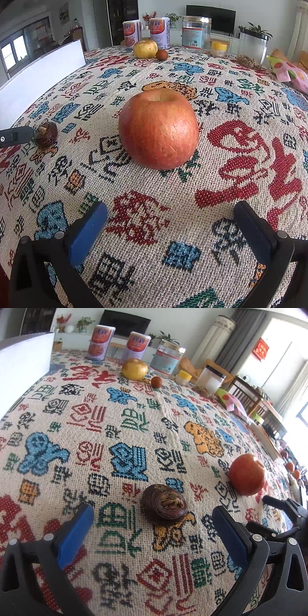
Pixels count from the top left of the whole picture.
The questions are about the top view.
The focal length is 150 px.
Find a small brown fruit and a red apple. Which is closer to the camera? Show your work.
Small brown fruit: pixel (162, 55), depth ≈ 29.7 cm
Red apple: pixel (158, 130), depth ≈ 9.4 cm
Depths: 9.4 < 29.7
Answer: red apple
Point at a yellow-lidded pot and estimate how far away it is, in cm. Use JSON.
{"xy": [220, 48], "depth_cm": 33.0}
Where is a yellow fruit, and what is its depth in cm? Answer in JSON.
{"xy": [145, 48], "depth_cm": 30.0}
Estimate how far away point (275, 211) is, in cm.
10.2
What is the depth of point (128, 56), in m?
0.364
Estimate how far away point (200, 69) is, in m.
0.276
